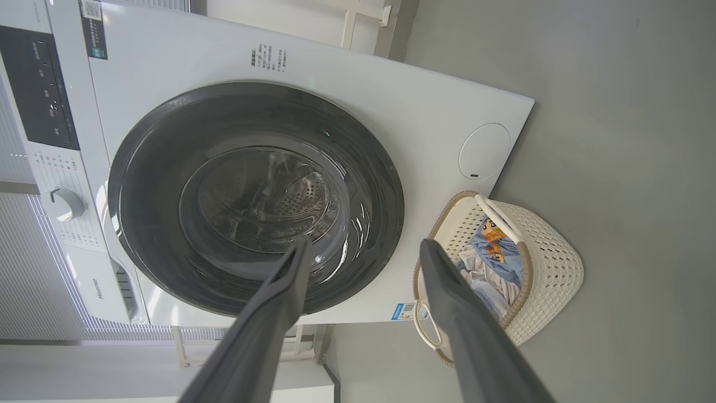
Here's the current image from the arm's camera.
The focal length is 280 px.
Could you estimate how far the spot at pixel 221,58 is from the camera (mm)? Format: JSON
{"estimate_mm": 350}

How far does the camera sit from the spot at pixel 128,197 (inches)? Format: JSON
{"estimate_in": 15.1}

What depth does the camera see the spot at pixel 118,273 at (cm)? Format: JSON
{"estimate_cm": 47.4}

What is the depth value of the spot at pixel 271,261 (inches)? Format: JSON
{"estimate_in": 22.2}

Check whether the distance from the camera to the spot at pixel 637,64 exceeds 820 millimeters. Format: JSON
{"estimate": false}

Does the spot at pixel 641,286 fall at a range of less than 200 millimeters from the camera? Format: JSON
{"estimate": false}

